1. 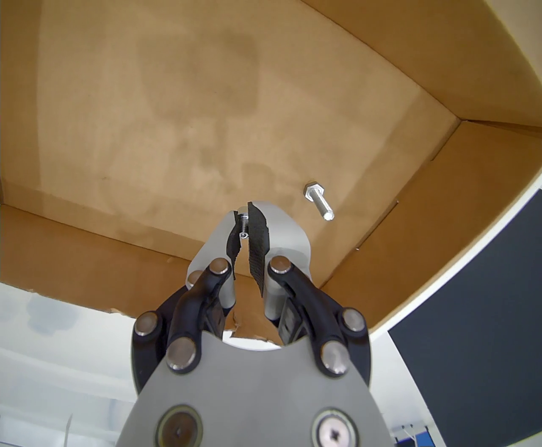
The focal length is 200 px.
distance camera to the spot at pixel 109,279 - 0.145 m.
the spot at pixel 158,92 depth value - 0.120 m.
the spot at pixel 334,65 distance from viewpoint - 0.117 m.
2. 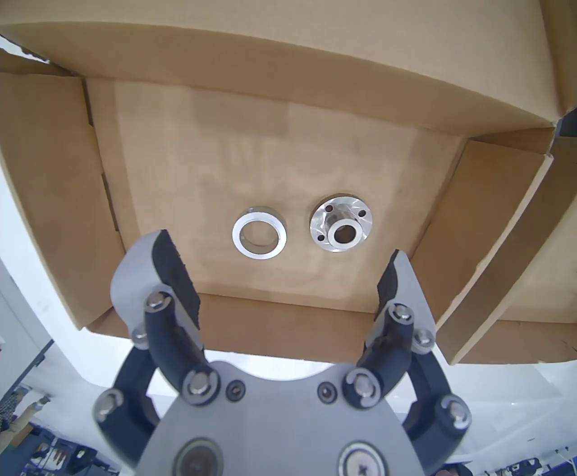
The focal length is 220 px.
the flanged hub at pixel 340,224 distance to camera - 0.177 m.
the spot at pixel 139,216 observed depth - 0.200 m.
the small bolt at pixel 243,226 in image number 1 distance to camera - 0.126 m.
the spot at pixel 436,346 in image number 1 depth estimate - 0.644 m.
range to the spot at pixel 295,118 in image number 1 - 0.132 m.
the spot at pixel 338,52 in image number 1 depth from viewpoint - 0.113 m.
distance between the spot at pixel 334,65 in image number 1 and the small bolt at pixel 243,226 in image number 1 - 0.113 m.
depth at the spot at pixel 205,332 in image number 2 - 0.213 m.
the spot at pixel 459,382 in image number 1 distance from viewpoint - 0.545 m.
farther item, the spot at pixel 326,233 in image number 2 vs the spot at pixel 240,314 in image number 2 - The spot at pixel 240,314 in image number 2.
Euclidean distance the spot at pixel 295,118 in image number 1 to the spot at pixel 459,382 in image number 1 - 0.926 m.
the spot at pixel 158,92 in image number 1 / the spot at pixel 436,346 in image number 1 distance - 1.003 m.
